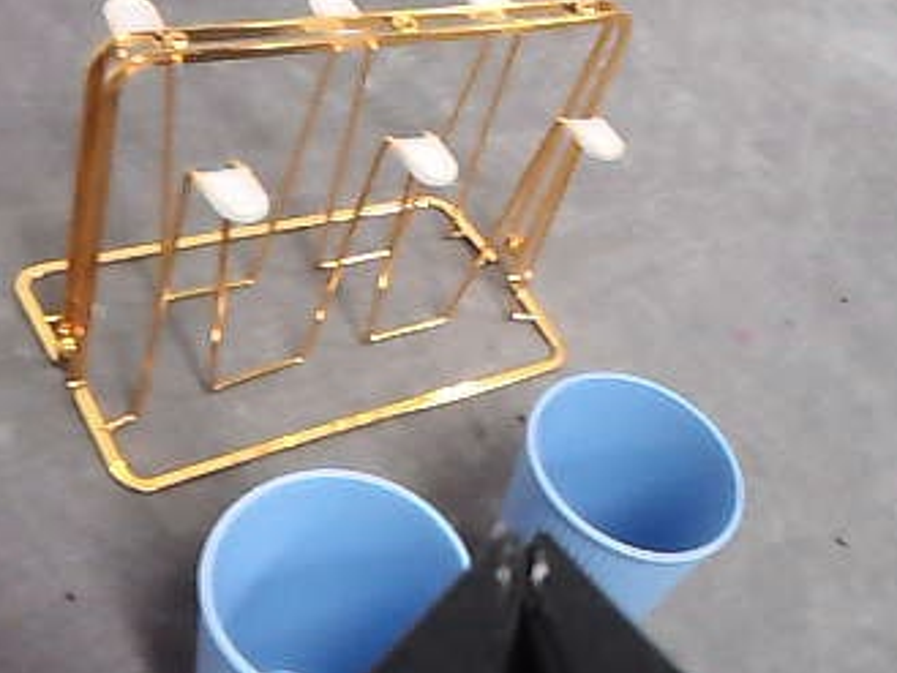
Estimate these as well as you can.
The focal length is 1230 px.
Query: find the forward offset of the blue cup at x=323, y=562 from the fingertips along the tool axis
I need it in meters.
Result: 0.245 meters.
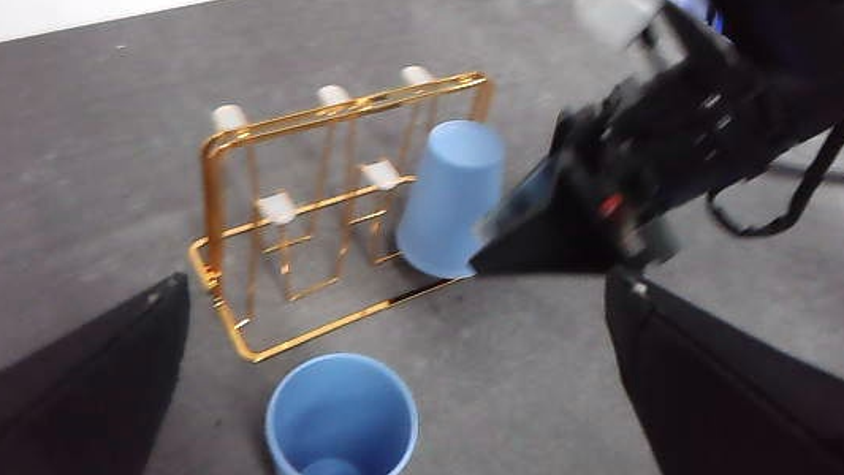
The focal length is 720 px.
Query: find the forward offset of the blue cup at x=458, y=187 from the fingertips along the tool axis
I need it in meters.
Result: 0.370 meters.
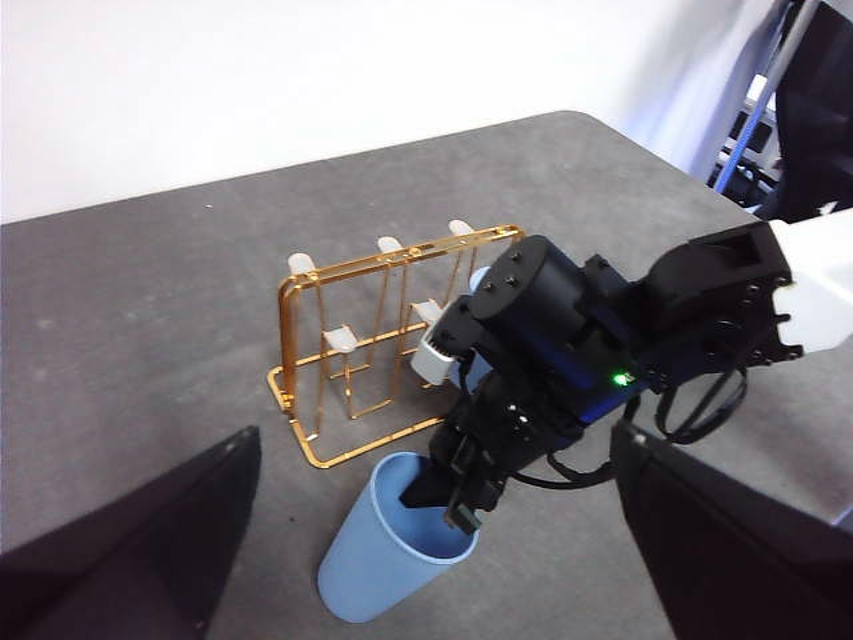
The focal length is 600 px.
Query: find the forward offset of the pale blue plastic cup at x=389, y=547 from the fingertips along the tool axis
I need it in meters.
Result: 0.175 meters.
